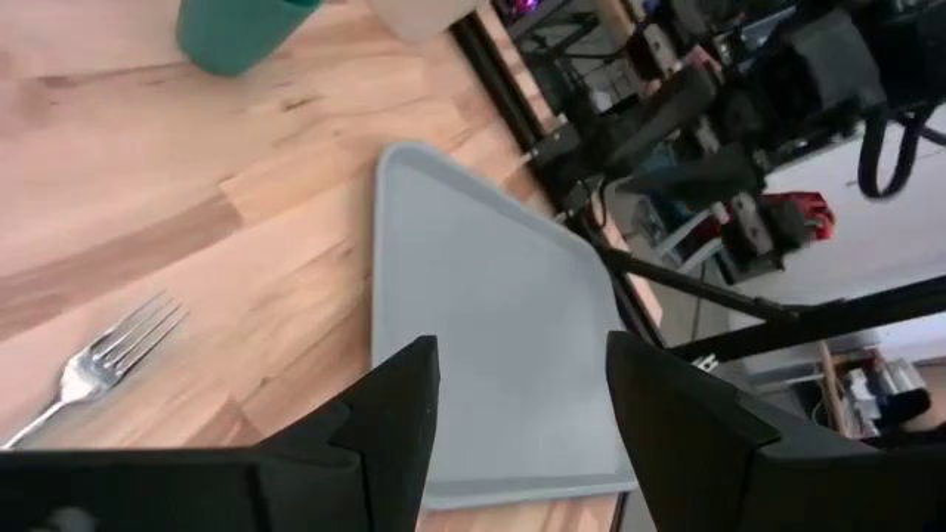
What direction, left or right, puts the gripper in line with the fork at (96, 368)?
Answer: Pretty sure it's left.
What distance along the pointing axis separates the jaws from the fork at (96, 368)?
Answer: Approximately 5.0 inches.
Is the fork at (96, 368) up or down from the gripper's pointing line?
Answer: You'd move down.
